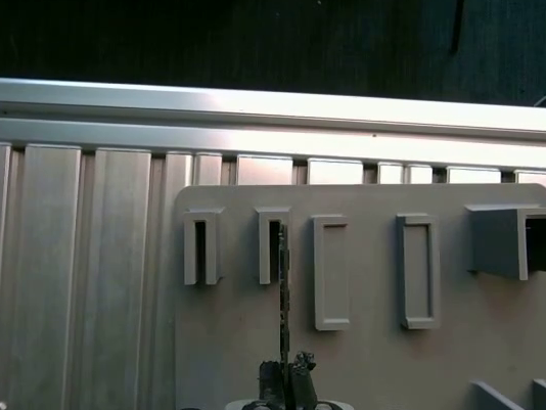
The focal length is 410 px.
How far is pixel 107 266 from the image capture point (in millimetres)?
217

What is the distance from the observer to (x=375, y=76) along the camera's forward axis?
1049mm

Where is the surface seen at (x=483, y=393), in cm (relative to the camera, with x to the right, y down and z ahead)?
(10.9, 9.8, 21.4)

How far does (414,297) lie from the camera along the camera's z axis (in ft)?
0.695

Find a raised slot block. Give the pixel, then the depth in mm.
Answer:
[266,249], 202 mm

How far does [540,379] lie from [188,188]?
8.45 inches

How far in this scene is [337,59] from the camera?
3.426 ft

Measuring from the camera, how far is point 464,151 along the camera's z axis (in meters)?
0.233

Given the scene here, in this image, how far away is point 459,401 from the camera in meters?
0.221

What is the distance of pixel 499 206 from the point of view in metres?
0.226

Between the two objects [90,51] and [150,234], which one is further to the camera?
[90,51]

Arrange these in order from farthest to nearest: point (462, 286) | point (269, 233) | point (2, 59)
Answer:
1. point (2, 59)
2. point (462, 286)
3. point (269, 233)

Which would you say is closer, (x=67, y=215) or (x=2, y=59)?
(x=67, y=215)

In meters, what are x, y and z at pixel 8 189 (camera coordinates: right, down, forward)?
(-0.146, -0.009, 0.216)

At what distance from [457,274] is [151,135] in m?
0.183

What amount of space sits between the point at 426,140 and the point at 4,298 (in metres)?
0.250

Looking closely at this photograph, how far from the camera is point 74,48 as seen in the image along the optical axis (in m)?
1.011

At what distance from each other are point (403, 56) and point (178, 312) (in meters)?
1.027
